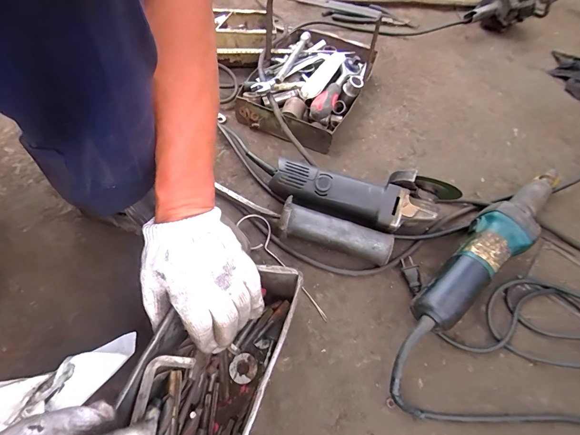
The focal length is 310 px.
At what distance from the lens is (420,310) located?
15.29 inches

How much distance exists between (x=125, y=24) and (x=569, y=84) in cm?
101.1

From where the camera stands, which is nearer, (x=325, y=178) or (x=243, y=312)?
(x=243, y=312)

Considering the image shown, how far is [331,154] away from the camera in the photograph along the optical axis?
2.005 ft

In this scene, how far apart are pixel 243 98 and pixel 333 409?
524mm

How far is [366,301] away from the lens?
1.460 ft

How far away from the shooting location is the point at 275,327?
388 mm

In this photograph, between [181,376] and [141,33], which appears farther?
[181,376]

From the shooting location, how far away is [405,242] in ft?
1.60

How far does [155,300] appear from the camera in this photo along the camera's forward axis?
0.32m

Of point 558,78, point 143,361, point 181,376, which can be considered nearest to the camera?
point 143,361

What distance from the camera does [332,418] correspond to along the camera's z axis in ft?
1.20

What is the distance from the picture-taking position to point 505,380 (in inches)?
15.54

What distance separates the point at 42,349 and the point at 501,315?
61.1 cm

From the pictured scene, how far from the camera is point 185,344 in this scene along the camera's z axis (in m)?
0.34

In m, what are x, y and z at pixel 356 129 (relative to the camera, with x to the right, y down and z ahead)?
(0.141, -0.186, 0.654)

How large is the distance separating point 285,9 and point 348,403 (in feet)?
3.31

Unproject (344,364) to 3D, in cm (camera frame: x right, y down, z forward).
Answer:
(7.0, 18.8, 39.6)

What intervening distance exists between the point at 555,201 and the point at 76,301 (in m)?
0.77

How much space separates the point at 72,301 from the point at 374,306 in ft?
1.36

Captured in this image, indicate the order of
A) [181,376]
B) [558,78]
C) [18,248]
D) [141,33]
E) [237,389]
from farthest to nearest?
[558,78]
[18,248]
[237,389]
[181,376]
[141,33]

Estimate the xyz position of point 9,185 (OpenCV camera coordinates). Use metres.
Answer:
(-0.453, -0.051, 0.501)

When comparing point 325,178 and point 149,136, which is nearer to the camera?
point 149,136
